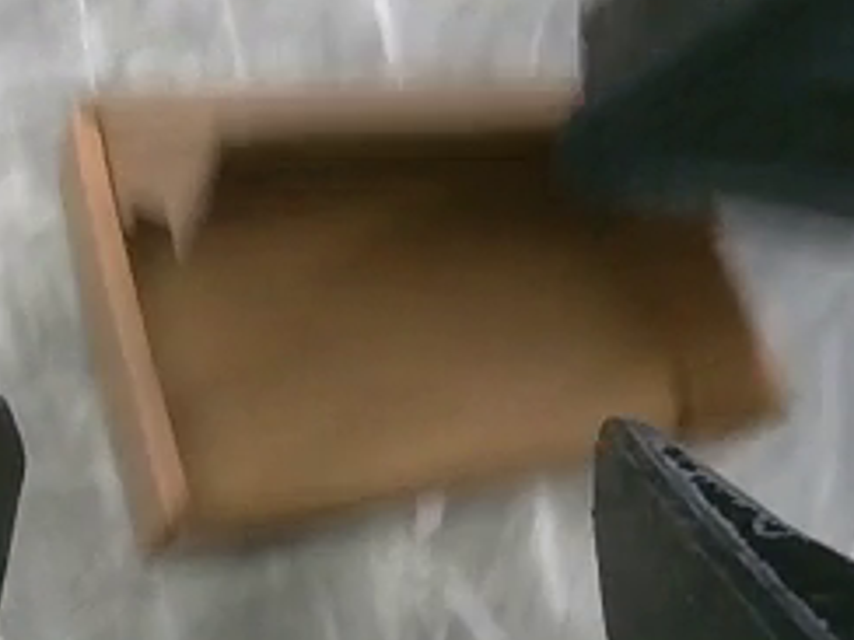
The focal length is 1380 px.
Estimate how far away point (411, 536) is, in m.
0.270
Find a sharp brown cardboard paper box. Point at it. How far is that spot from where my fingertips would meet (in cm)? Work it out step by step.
Where the fingertips would meet: pixel (301, 444), depth ≈ 14.9 cm
Sharp brown cardboard paper box: pixel (348, 292), depth ≈ 28.7 cm
Forward = object depth - fingertip depth = 28.7 - 14.9 = 13.8 cm
Right of the fingertips ≈ 0.4 cm
Down from the fingertips ≈ -1.6 cm
Total distance = sqrt(forward^2 + right^2 + down^2) = sqrt(13.8^2 + 0.4^2 + (-1.6)^2) = 13.9 cm
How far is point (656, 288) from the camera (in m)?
0.308
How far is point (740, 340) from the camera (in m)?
0.289
